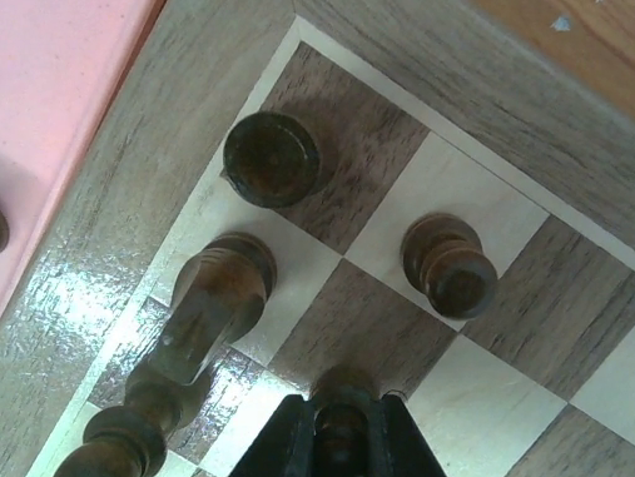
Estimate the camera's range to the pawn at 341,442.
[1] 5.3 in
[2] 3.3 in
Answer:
[2]
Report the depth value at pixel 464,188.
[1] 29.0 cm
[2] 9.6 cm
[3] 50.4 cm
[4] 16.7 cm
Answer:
[2]
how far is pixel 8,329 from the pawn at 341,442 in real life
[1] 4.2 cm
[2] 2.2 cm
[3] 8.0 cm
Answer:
[3]
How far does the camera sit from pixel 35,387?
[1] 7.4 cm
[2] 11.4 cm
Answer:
[2]
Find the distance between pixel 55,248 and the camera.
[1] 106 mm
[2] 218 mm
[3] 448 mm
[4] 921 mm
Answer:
[1]
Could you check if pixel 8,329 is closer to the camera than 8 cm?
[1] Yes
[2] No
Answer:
[2]
